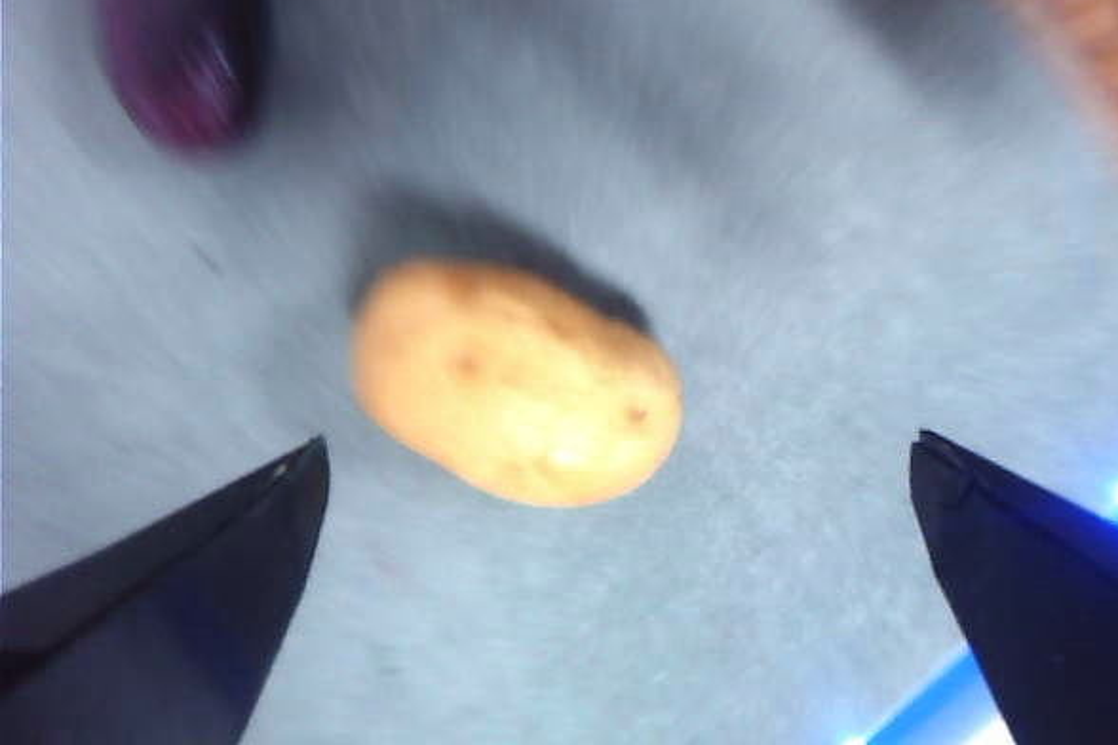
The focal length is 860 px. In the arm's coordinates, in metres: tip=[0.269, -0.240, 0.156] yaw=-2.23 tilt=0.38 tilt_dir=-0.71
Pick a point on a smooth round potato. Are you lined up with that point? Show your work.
Smooth round potato: pixel (516, 384)
Spot straight below the gripper: (617, 400)
Gap right in the image ≈ -0.026 m
Gap up in the image ≈ 0.005 m
Image right, in the arm's axes = (cos(yaw), sin(yaw)) = (cos(-2.23), sin(-2.23)) = (-0.612, -0.790)
Image up, in the arm's axes = (-sin(yaw), cos(yaw)) = (0.790, -0.612)
Move = gap right × image right + gap up × image up = -0.026 × (-0.612, -0.790) + 0.005 × (0.790, -0.612) = (0.020, 0.017) m
Goal = tip + move = (0.269, -0.240) + (0.020, 0.017) = (0.289, -0.223) m
Length of the move = √(0.020² + 0.017²) = 0.026 m
Lined up (within 0.02 m)? 0.026 ≥ 0.02, so no
